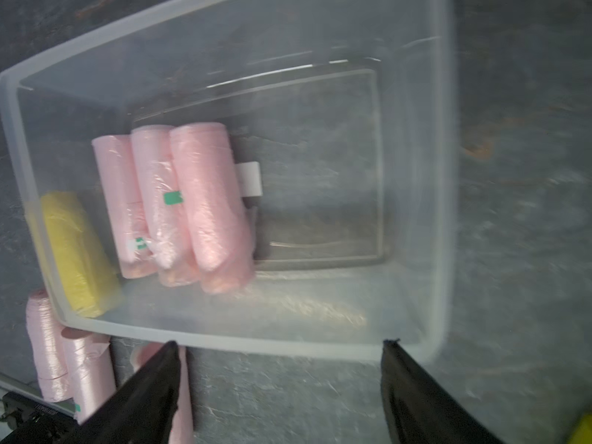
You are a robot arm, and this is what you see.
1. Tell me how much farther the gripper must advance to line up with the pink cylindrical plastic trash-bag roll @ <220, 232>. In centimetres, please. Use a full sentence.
The along-axis distance from the fingertips to the pink cylindrical plastic trash-bag roll @ <220, 232> works out to 12 centimetres.
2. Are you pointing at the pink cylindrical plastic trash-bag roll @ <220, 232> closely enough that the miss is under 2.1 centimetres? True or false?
False.
